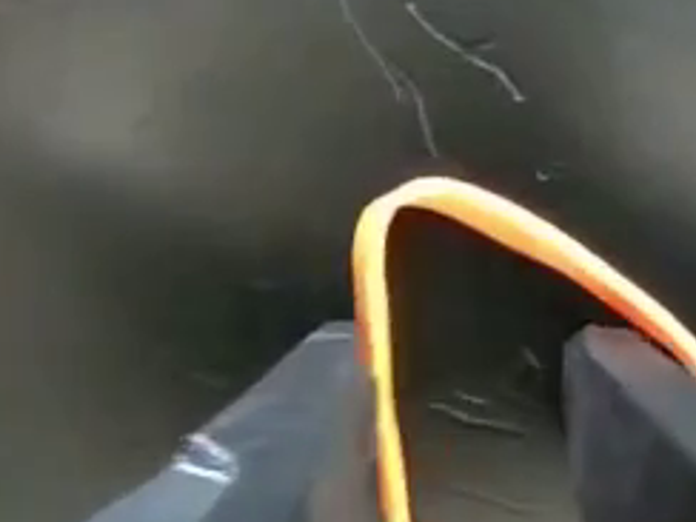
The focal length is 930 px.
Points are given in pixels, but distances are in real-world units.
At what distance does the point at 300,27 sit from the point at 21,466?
0.07 meters

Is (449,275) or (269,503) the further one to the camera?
(449,275)

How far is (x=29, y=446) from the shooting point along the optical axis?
4.84 inches

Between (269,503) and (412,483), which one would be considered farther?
(412,483)

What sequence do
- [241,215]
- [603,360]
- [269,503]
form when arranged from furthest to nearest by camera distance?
[241,215], [603,360], [269,503]

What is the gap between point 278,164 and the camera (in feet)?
0.37

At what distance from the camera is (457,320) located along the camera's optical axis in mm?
111

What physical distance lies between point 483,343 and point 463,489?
0.02 meters

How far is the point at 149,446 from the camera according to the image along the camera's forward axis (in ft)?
0.39

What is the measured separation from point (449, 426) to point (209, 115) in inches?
1.88

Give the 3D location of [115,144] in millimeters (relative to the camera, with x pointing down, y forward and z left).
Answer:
(-14, 114, 28)

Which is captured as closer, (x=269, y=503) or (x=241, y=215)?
(x=269, y=503)

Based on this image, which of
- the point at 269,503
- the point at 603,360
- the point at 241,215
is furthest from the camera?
the point at 241,215

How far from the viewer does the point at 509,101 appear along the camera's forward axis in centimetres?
10.6

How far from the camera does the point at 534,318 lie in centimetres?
11.0

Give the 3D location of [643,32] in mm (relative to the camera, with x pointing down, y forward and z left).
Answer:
(-26, 102, -34)

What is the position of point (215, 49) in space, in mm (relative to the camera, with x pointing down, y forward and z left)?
(-25, 111, 16)

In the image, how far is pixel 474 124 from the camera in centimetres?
10.7

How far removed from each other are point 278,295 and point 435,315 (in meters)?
0.02

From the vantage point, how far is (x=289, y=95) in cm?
11.0

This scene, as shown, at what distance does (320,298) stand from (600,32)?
0.04 metres

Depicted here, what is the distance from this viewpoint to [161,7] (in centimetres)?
11.1

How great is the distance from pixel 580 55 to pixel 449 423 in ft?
0.15
